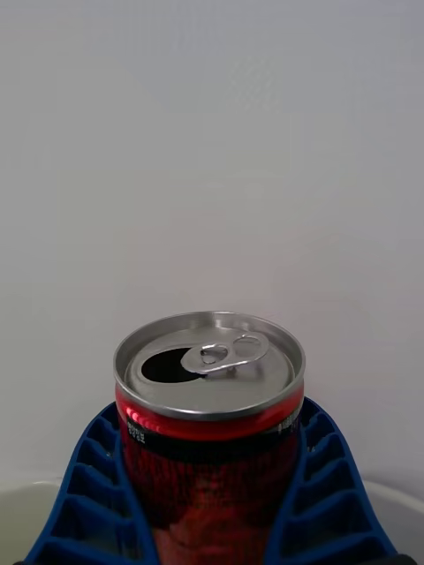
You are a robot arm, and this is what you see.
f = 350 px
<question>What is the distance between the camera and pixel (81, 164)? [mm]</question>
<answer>166</answer>
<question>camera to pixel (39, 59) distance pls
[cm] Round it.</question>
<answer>15</answer>
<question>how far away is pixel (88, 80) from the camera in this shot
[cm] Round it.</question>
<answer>15</answer>
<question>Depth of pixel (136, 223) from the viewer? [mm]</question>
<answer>172</answer>
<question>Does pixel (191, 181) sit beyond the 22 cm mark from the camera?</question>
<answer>no</answer>
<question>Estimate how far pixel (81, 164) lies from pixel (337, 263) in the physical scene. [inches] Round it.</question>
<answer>5</answer>
